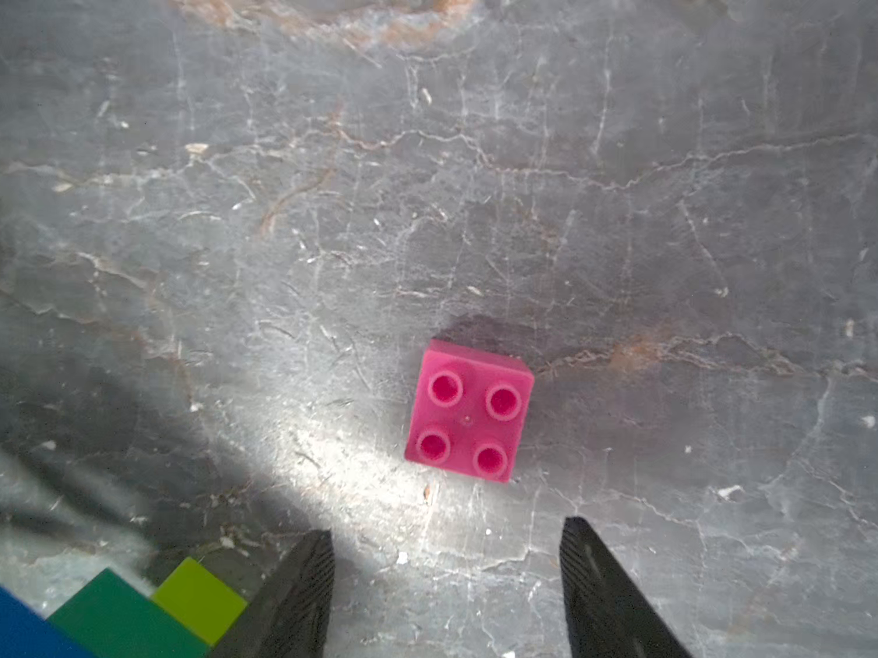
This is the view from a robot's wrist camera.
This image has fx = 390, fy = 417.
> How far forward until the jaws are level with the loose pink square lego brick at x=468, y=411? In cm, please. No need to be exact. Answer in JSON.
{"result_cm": 3}
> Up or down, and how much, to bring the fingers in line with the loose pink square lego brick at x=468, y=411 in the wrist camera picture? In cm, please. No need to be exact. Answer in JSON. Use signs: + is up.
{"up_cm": 2}
